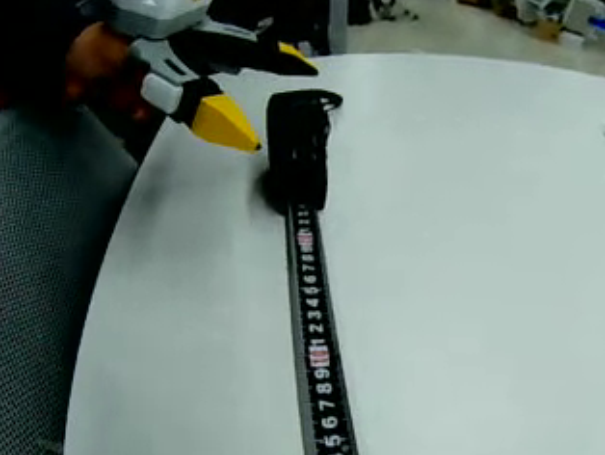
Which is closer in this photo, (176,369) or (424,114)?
(176,369)

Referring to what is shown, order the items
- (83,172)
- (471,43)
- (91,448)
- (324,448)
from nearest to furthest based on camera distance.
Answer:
(324,448)
(91,448)
(83,172)
(471,43)

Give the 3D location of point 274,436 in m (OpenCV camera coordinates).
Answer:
(-0.018, 0.105, 0.190)

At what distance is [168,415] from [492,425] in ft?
0.592

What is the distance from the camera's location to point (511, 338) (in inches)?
8.32

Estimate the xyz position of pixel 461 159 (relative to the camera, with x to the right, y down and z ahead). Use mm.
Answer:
(140, -67, 352)

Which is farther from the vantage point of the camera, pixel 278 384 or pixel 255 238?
pixel 255 238

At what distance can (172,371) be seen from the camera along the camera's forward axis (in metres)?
0.229

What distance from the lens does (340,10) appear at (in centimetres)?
108.0

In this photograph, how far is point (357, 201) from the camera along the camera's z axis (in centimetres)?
31.9

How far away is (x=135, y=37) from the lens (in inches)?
10.43

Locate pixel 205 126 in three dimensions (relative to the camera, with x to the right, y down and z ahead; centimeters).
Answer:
(-6.1, -6.3, 24.3)

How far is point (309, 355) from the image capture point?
0.211 meters

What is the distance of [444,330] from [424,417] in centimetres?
5.7

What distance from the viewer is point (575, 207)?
0.962 ft

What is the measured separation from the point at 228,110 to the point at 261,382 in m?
0.159

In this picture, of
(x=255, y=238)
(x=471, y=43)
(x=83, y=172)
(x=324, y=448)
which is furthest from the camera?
(x=471, y=43)

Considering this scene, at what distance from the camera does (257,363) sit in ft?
0.738

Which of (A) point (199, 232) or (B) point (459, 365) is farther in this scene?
(A) point (199, 232)

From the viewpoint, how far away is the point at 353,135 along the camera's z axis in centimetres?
39.4

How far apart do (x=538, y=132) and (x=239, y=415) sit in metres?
0.400

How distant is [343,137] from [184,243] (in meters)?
0.181

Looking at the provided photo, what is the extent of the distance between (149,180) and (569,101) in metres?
0.519
